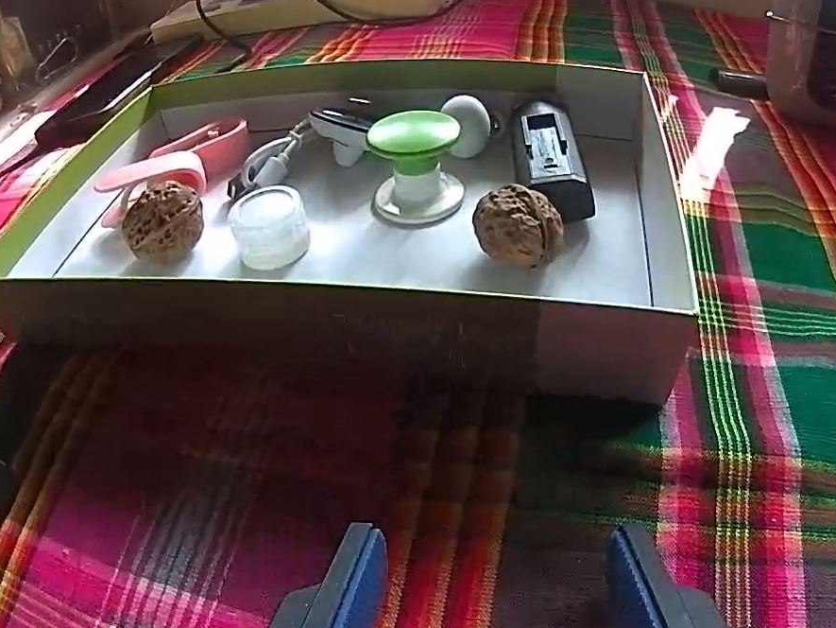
The white ball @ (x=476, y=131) is the target; the vertical direction the box @ (x=382, y=299) needs to travel in the image is up.
The translation of the walnut @ (x=519, y=226) that puts it where the white ball @ (x=476, y=131) is, in camera coordinates, is 0.5 in left, 2.1 in up and 1.8 in forward.
In terms of distance from the viewer, the white ball is, compared with the box @ (x=382, y=299), farther.
The box @ (x=382, y=299), as compared with the walnut, is found further to the left in the image.
